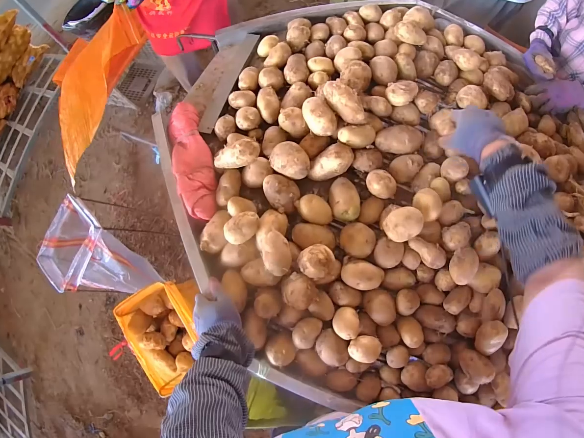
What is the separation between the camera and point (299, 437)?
10.61 inches

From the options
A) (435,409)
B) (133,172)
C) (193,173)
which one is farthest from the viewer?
(133,172)

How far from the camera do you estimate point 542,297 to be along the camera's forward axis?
0.24m

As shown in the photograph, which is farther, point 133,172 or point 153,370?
point 133,172

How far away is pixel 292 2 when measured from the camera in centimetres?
175.7

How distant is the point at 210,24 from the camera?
34.71 inches

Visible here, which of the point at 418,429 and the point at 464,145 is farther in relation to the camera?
the point at 464,145

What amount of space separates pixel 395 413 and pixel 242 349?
0.857 feet

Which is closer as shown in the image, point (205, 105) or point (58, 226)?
point (205, 105)

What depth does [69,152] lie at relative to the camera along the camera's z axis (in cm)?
94.5

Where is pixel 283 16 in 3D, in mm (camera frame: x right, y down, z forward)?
(-35, -514, 639)

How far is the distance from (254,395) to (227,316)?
0.59m

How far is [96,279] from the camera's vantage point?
0.88 meters

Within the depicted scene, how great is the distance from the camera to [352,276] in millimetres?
517

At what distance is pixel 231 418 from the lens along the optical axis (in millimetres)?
315

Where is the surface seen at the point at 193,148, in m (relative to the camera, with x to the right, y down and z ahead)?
(-0.207, -0.147, 0.599)

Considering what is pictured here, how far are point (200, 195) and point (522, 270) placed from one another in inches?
21.63

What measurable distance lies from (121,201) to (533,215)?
1703 mm

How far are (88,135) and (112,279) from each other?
508mm

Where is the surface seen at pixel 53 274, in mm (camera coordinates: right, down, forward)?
(-804, 166, 763)

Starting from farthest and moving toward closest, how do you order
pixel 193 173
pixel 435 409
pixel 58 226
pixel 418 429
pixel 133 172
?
pixel 133 172, pixel 58 226, pixel 193 173, pixel 435 409, pixel 418 429

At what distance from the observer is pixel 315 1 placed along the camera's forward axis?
5.895 feet

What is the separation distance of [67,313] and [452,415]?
6.343 ft
